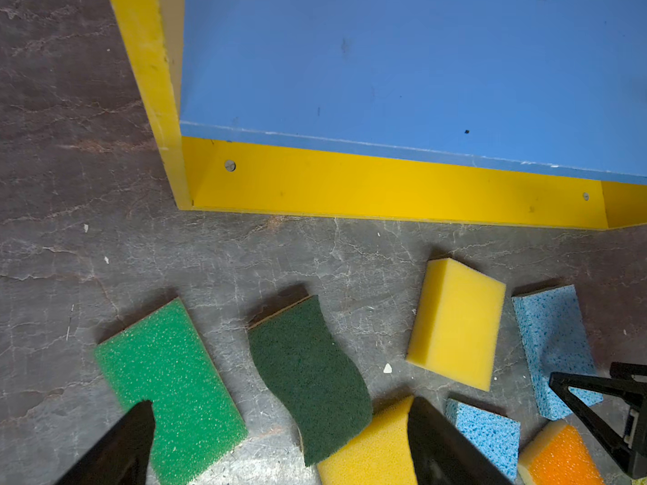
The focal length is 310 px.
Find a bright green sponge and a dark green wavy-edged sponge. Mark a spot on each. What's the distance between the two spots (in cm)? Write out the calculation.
Bright green sponge: pixel (174, 391), depth ≈ 22.7 cm
Dark green wavy-edged sponge: pixel (307, 376), depth ≈ 24.6 cm
Difference across the image ≈ 10.0 cm
Depth difference = 24.6 − 22.7 = 1.9 cm
Total distance = √(difference across the image² + depth difference²) = √(10.0² + 1.9²) = 10.2 cm
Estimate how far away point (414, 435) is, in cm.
9.1
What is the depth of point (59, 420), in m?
0.224
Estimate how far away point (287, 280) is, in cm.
28.0
